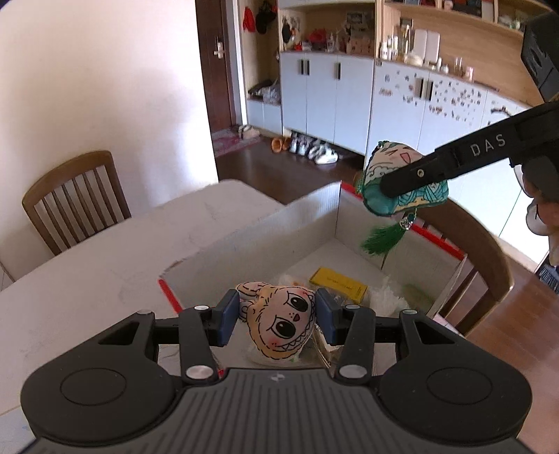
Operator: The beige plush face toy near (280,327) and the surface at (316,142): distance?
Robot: Estimated: 2.398 meters.
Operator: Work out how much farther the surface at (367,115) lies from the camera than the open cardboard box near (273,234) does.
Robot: I'd say 1.423 meters.
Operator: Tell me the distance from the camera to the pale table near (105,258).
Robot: About 0.414 meters.
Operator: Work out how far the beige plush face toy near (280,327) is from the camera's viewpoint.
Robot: Depth: 0.138 meters.
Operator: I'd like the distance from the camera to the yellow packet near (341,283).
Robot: Its depth is about 0.323 meters.
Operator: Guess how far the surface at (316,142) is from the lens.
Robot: I'd estimate 2.329 meters.
